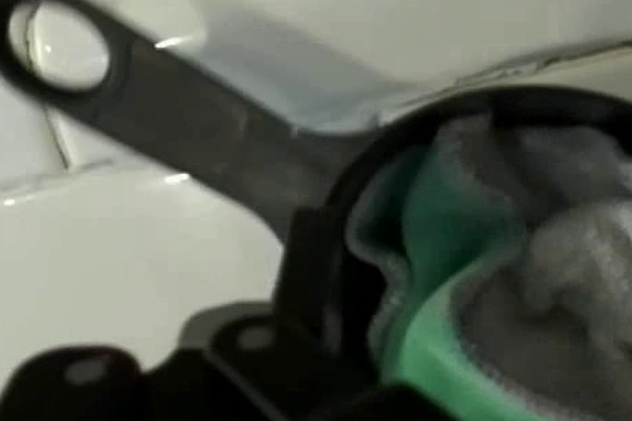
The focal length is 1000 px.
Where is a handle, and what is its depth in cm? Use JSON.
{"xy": [156, 103], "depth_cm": 21.6}
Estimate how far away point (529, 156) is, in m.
0.209
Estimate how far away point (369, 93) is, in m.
0.228
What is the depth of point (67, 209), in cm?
23.7
